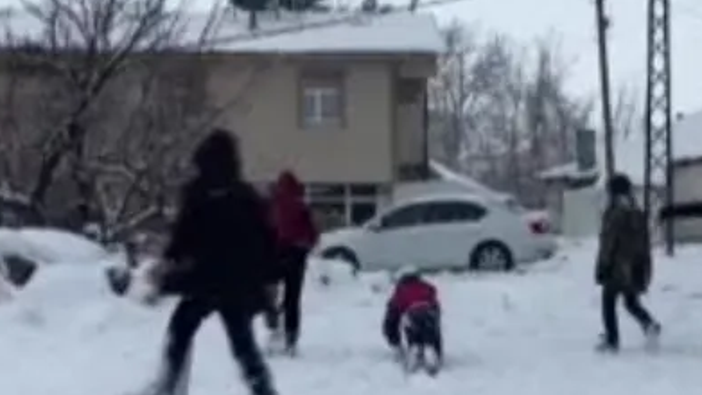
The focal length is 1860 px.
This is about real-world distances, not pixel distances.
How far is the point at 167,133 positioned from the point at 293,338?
1542 centimetres

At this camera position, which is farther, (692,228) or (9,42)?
(692,228)

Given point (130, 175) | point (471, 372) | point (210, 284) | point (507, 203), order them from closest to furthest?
point (210, 284) → point (471, 372) → point (130, 175) → point (507, 203)

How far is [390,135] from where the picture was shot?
45638 mm

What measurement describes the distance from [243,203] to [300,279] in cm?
473

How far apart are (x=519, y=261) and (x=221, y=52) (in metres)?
9.94

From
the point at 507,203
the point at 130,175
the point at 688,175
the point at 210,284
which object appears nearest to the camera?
the point at 210,284

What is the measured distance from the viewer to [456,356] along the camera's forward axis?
46.1ft

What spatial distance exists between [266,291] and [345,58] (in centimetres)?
3538

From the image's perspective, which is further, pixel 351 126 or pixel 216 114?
pixel 351 126

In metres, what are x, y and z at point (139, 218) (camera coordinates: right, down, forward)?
(-3.04, 0.30, 26.55)

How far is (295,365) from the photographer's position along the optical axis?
42.1 ft

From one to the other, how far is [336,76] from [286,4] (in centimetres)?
478

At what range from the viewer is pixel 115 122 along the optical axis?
94.9 ft

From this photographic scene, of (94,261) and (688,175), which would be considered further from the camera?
(688,175)

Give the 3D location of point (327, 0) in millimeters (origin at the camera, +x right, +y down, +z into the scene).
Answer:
(-665, -5568, 52804)

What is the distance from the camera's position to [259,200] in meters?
9.47

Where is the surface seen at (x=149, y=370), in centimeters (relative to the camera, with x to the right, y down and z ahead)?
(-128, 110, 1173)

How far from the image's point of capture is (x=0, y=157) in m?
27.0

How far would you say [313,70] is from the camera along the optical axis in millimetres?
45534

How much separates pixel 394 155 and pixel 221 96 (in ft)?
20.7

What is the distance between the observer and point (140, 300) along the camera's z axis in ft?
61.1

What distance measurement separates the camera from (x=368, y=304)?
66.0 feet
